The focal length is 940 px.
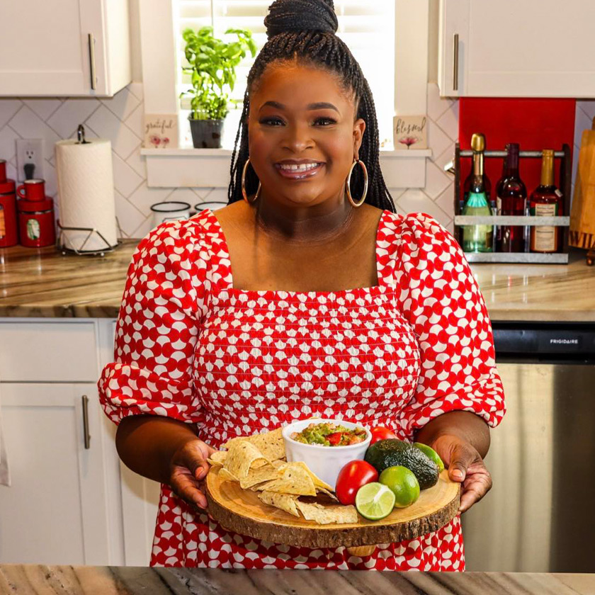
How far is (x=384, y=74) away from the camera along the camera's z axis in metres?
2.83

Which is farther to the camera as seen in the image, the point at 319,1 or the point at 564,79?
the point at 564,79

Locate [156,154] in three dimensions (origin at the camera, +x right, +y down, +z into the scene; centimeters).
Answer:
(-43, -44, 286)

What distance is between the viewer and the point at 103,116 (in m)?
2.87

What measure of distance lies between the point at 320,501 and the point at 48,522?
149 cm

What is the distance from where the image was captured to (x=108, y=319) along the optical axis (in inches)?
90.6

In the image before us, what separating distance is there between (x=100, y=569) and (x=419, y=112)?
1.95 m

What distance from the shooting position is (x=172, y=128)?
2.85 m

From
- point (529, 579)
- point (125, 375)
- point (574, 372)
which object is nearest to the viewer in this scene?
point (529, 579)

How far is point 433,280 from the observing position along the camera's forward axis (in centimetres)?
143

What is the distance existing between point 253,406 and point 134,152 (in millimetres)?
1668

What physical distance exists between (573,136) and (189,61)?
1148 millimetres

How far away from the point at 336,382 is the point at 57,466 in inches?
50.7

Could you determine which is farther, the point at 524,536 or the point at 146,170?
the point at 146,170

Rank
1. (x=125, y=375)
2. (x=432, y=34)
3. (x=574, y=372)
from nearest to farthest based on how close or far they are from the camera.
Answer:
(x=125, y=375) < (x=574, y=372) < (x=432, y=34)

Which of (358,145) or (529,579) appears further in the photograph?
(358,145)

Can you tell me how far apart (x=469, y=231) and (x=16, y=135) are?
1.41 meters

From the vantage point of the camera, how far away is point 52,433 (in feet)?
7.90

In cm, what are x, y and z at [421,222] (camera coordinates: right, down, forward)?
(20, -12, 148)

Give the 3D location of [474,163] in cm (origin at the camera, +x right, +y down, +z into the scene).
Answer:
(48, -36, 254)

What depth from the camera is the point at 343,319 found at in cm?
141

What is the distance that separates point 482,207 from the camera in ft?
8.41

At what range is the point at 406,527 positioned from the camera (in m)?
1.10
